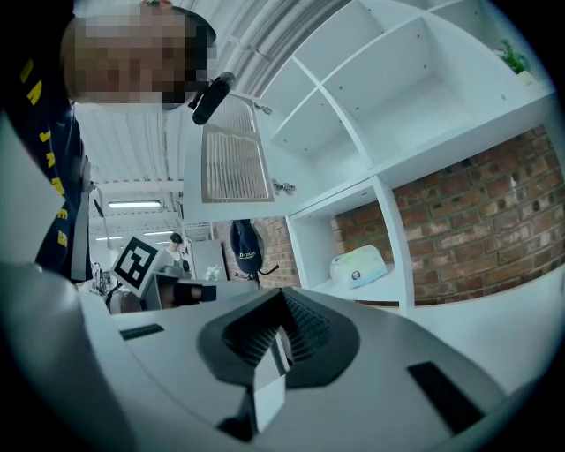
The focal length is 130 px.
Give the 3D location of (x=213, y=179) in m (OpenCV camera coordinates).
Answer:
(-0.190, -0.115, 0.328)

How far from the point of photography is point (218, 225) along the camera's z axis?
2.548 m

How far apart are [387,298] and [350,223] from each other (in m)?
0.403

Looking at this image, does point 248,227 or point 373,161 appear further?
point 248,227

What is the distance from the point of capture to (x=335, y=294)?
1.027 feet

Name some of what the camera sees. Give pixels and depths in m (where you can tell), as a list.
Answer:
- tissue pack (357, 266): 0.317 m
- small plant (511, 57)

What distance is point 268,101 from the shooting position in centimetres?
56.2

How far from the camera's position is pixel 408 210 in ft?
1.272

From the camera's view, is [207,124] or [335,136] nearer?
[207,124]

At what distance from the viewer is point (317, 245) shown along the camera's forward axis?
18.61 inches

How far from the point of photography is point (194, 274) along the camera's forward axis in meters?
1.858

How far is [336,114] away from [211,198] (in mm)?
520

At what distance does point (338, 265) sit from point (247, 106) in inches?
29.13

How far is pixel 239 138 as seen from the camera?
416mm

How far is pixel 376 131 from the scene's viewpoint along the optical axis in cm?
37.6

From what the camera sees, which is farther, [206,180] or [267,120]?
[267,120]

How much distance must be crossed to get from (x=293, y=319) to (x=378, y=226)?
553 mm

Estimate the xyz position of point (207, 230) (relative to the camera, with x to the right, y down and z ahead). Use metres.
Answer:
(-1.874, 0.212, 3.014)
